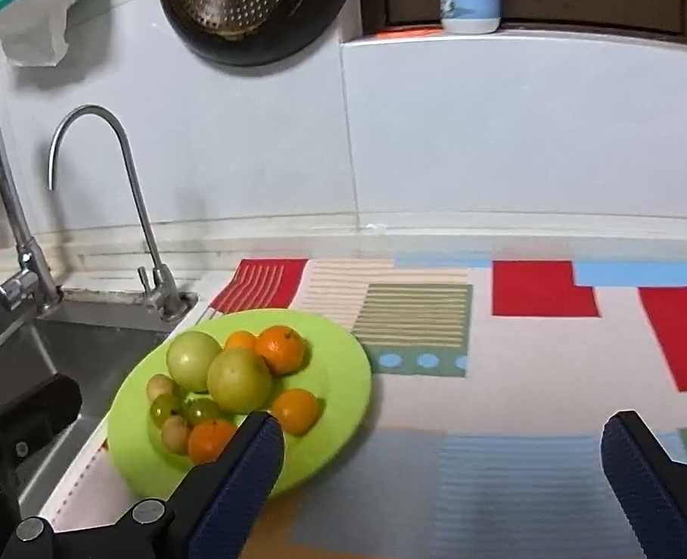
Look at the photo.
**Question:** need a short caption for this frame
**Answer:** Plate of fruit beside a kitchen sink

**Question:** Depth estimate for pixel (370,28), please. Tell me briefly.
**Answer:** 472mm from the camera.

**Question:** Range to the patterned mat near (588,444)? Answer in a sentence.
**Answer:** The patterned mat near (588,444) sits about 271mm away.

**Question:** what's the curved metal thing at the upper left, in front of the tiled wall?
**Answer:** It's a slim metal faucet with a gooseneck spout.

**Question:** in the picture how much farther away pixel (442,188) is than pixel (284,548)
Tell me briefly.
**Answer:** Something like 235mm.

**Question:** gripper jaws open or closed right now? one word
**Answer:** Open

